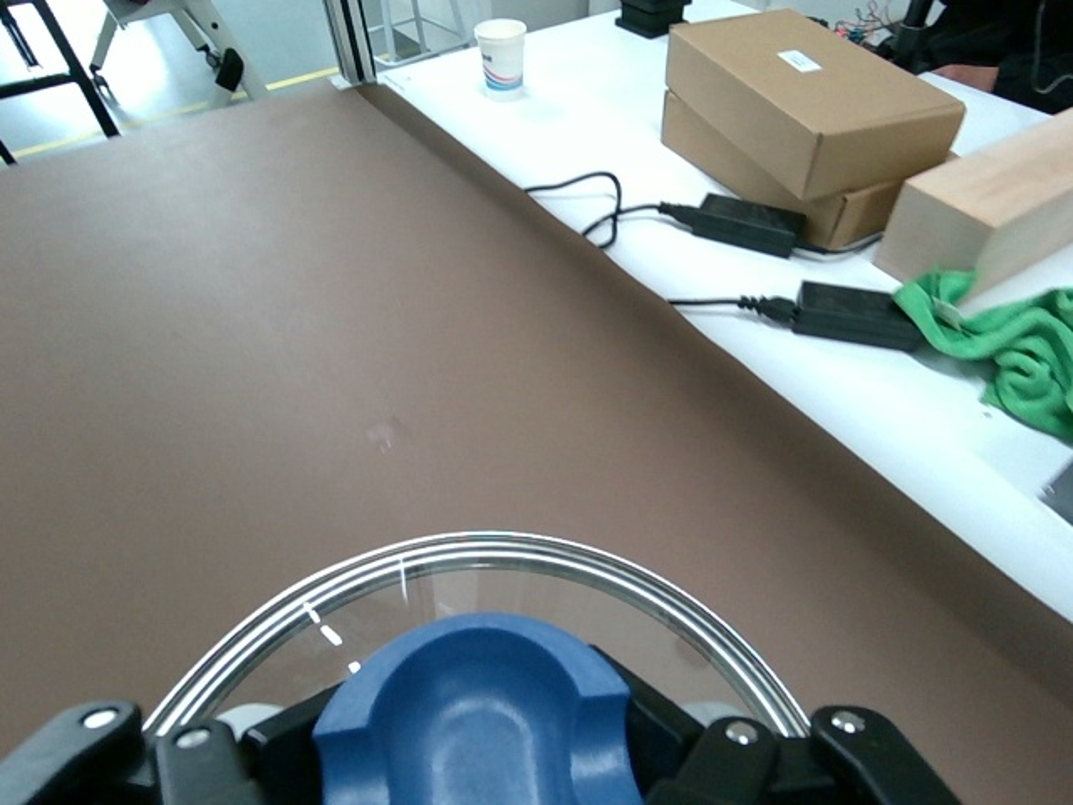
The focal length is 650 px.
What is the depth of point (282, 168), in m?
0.805
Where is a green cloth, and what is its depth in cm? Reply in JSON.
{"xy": [1006, 342], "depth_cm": 52.4}
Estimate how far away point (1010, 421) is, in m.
0.520
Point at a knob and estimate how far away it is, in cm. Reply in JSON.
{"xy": [478, 713], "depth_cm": 12.2}
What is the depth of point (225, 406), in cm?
54.4
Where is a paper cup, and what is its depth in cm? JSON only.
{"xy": [500, 54], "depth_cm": 89.6}
